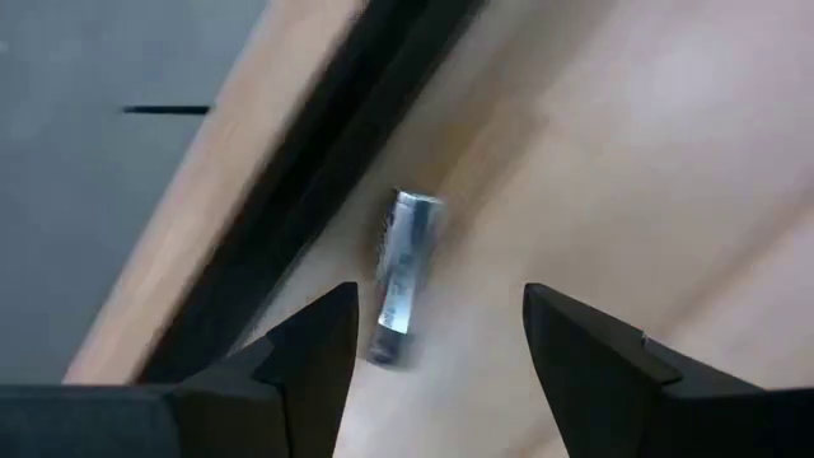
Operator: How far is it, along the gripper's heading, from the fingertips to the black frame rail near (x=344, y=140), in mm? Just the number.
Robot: 5
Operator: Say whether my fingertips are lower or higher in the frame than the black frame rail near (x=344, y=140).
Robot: lower
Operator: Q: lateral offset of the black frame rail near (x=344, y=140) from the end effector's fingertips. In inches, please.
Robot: 1.0 left
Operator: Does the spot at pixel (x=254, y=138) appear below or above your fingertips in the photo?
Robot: above
